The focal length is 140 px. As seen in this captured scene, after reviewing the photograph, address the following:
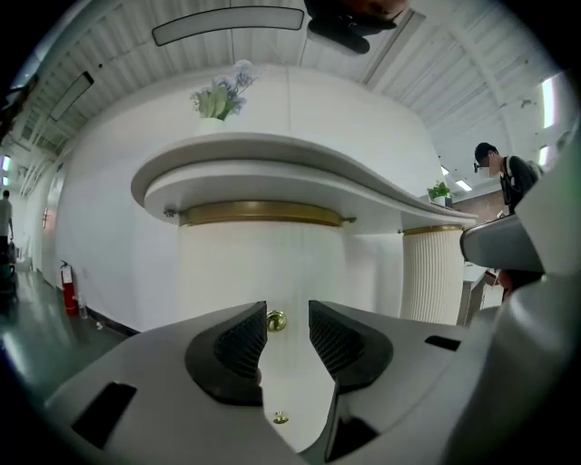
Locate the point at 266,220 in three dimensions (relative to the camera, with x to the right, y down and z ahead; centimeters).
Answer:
(-2.7, -1.4, 15.0)

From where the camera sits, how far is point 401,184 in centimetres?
91.8

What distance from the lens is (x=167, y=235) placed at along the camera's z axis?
1.859ft

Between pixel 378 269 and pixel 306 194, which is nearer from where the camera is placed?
pixel 306 194

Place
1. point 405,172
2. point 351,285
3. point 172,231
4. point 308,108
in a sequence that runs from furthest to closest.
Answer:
point 405,172 → point 308,108 → point 351,285 → point 172,231

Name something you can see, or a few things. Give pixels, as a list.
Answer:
- white rounded cabinet [262, 262]
- small brass knob [275, 320]

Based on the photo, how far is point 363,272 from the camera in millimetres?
726

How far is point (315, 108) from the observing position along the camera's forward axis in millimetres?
844

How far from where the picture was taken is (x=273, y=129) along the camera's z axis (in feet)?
2.491

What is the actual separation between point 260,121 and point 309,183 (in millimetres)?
964

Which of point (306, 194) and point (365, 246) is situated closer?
point (306, 194)

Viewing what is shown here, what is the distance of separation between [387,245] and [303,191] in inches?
34.62

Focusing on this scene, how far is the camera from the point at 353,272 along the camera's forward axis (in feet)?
2.340

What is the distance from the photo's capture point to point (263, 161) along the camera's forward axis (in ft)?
0.376

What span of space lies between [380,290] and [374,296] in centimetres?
6.0

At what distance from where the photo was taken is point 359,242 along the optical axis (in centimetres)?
72.3

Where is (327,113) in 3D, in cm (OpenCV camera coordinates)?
(28.6, -93.1, 85.7)

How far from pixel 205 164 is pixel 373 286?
0.943 metres
